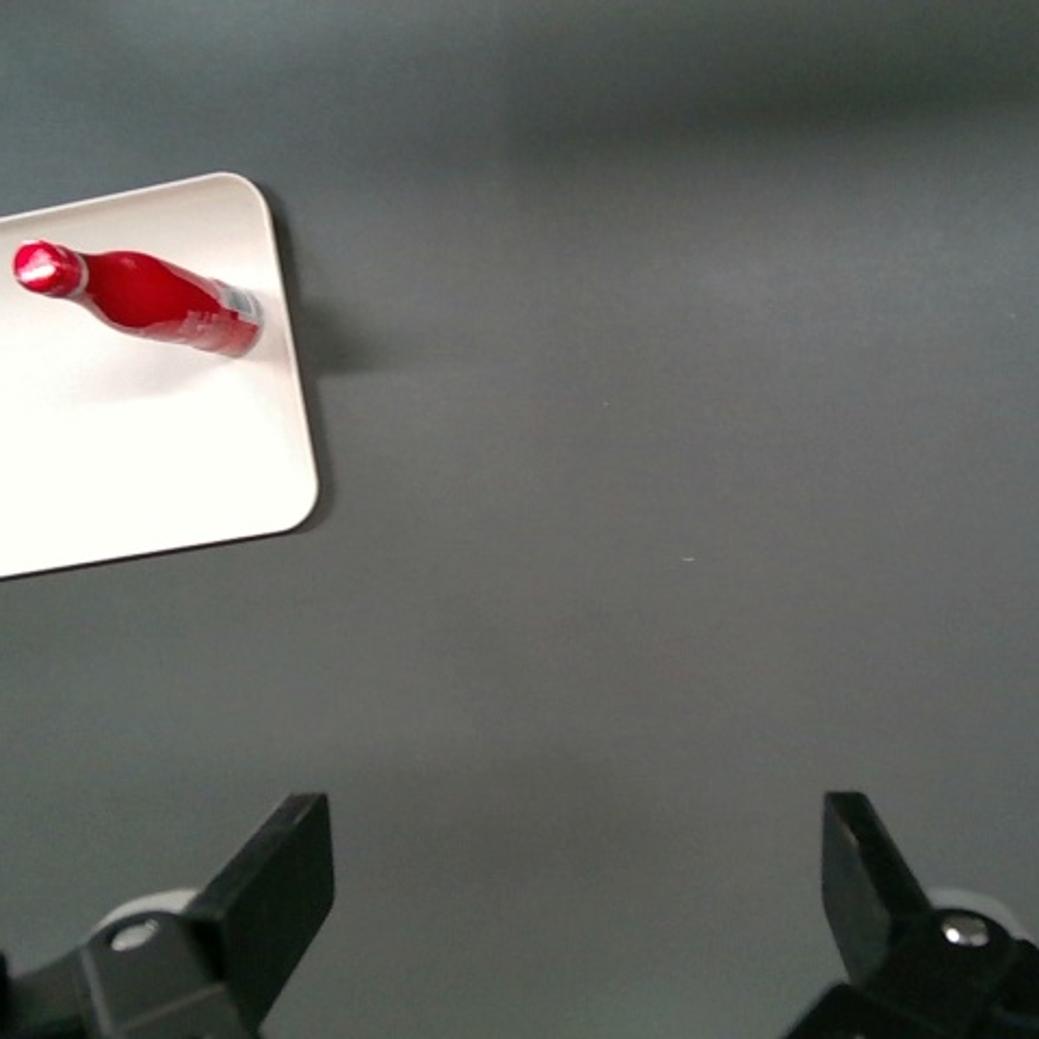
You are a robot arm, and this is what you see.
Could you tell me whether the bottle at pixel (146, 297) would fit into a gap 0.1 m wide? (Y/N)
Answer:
Y
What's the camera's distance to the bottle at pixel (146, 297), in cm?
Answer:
Depth: 49.1 cm.
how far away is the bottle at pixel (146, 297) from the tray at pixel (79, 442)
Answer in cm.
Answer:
Roughly 21.4 cm.
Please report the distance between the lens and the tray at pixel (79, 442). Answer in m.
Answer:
It's about 0.638 m away.
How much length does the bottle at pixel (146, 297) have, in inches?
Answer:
Somewhere around 6.6 in.
